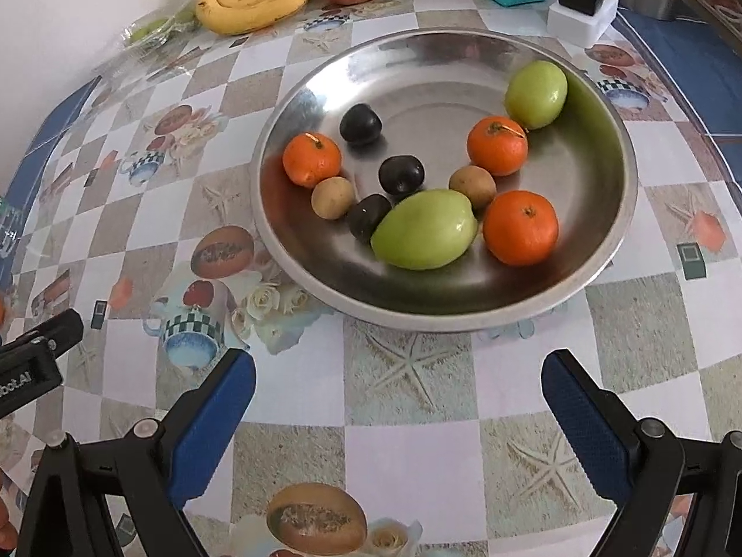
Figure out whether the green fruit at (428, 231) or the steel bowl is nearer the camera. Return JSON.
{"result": "green fruit"}

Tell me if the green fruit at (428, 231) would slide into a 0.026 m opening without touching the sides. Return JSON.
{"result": false}

